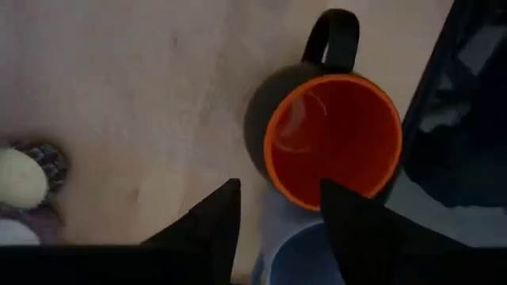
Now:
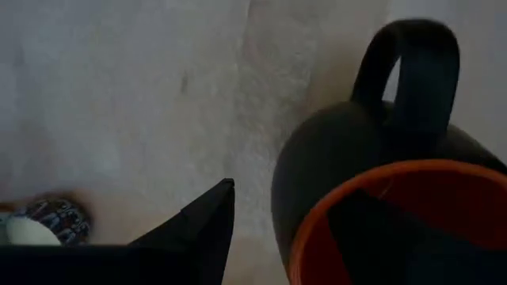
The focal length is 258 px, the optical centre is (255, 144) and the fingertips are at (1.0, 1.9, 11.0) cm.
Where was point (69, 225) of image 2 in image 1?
[52, 160]
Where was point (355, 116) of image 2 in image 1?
[304, 65]
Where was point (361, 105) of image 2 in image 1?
[309, 61]
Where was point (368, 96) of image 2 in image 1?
[313, 57]
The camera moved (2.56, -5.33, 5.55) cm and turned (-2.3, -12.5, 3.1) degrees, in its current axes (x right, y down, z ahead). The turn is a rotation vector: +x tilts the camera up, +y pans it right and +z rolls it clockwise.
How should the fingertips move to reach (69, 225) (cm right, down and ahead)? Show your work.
Same point in image 1: (52, 160)
Lens distortion: small
Corrected for the turn = (52, 160) rotated by (2.3, 12.5, -3.1) degrees = (132, 156)
Parallax in y = 156 − 225 = -69 px
Pixels from centre = 156 − 144 = 12 px
Depth = (focal length × move down − pixels from centre × move ahead) / parallax = (258 × (-5.33) − 12 × 5.55) / (-69) = (-1375.14 − 66.6) / (-69) = -1441.74 / (-69) = 20.9 cm
Right of the camera ≈ -15.3 cm
Down from the camera ≈ 6.6 cm
From the fingertips = (right, down, depth) − fingertips = (-15.3, 6.6, 20.9) − (1.0, 1.9, 11.0) = (-16.3, 4.7, 9.9) cm
Would closing now pinch that exact spot? no
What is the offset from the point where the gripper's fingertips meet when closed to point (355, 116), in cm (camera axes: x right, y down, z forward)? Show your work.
Same point in image 1: (304, 65)
Lens distortion: small
Corrected for the turn = (304, 65) rotated by (2.3, 12.5, -3.1) degrees = (362, 43)
Parallax in y = 43 − 116 = -73 px
Pixels from centre = 43 − 144 = -101 px
Depth = (focal length × move down − pixels from centre × move ahead) / parallax = (258 × (-5.33) − (-101) × 5.55) / (-73) = (-1375.14 − (-560.55)) / (-73) = -814.59 / (-73) = 11.2 cm
Right of the camera = (x − centre x) × depth / focal length = (355 − 255) × 11.2 / 258 = 4.3 cm
Down from the camera = (y − centre y) × depth / focal length = (116 − 144) × 11.2 / 258 = -1.2 cm
From the fingertips = (right, down, depth) − fingertips = (4.3, -1.2, 11.2) − (1.0, 1.9, 11.0) = (3.3, -3.1, 0.2) cm
Would closing now pinch that exact spot? no
